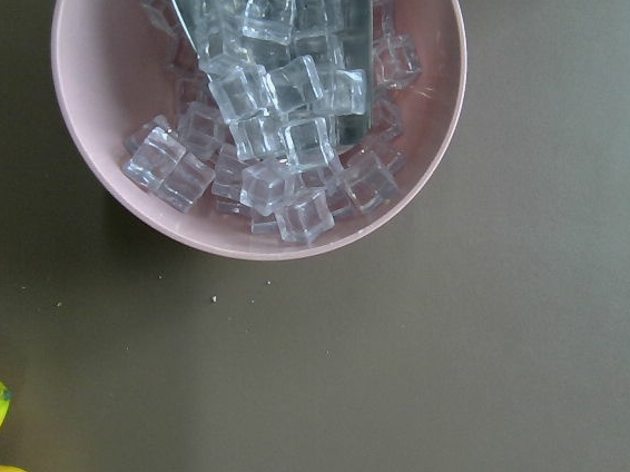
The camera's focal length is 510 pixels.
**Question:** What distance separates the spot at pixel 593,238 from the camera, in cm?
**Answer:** Around 36.7 centimetres.

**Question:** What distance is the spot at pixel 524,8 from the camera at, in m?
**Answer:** Estimated at 0.364 metres.

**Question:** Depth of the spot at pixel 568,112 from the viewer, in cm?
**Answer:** Looks like 36.6 centimetres.

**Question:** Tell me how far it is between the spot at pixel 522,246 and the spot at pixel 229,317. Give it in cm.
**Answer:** The distance is about 21.1 centimetres.

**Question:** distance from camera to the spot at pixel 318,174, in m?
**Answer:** Around 0.274 metres.

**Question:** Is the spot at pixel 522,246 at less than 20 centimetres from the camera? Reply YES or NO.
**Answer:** NO

